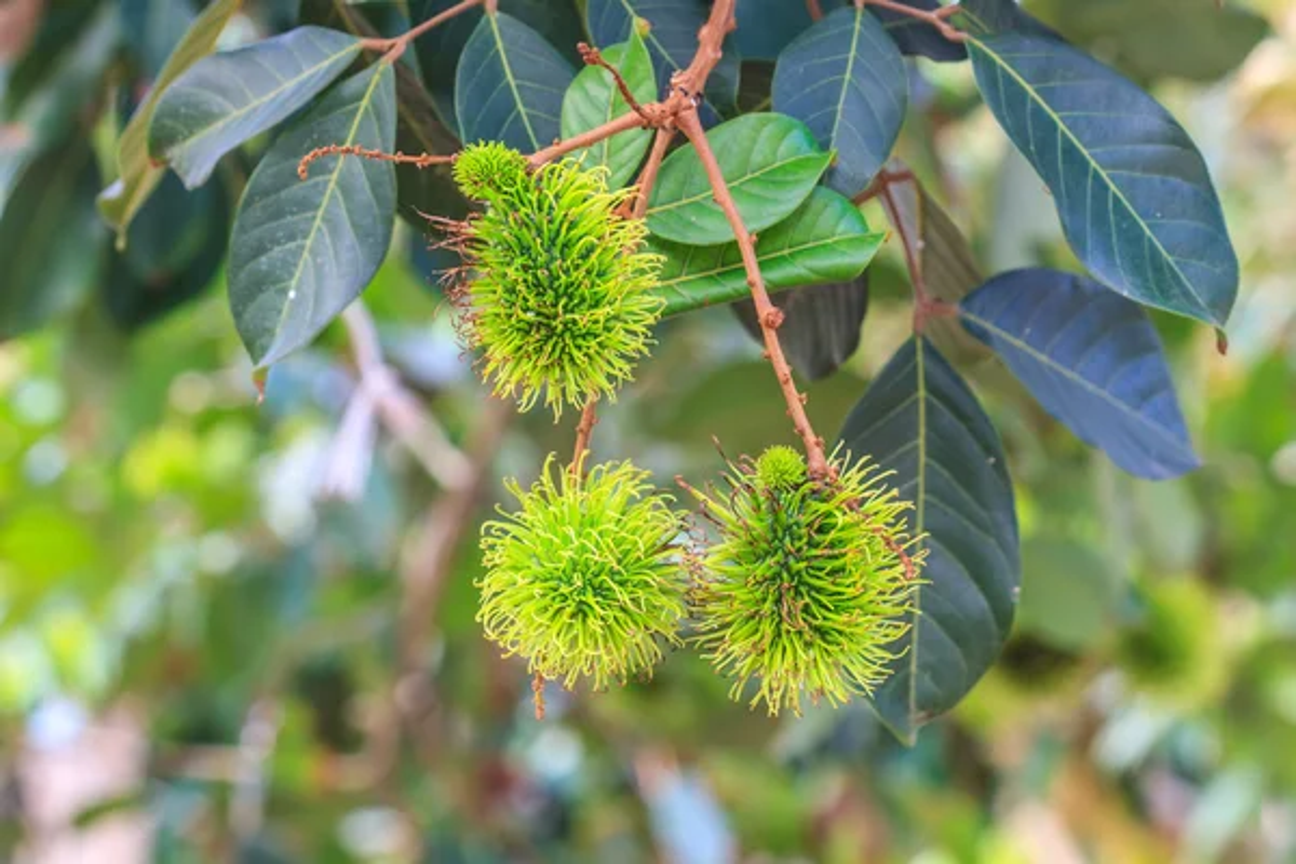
depth of the spot at (281,236)
In mm, please. Answer in JSON.

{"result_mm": 485}

please estimate depth for the cluster of rambutan fruit near (625,534)
In mm, please. Answer in JSON.

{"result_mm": 449}

Which is the closer of the two, the spiky green fruit near (554,279) or the drooping leaf near (949,528)? Answer in JSON.

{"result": "spiky green fruit"}

Depth-wise, the leaf stem near (910,247) or the brown branch near (761,299): which comes first? Answer in JSON.

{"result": "brown branch"}

Checking: how far is the spot at (523,614) from my camera right now (mm)? Answer in JSON.

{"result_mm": 455}

Work out how far the spot at (815,348) is from the camera's viewpoint. In mm, please. Answer in JSON.

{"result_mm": 542}

Kindly provide the distance between the drooping leaf near (949,528) and the spiky green fruit near (554,279). In mm, please. Answer in JSON.

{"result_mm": 133}

Tell me the distance between the brown branch near (761,299) and the cluster of rambutan fruit near (625,534). In mm, please. Answer in JSON.

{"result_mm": 69}

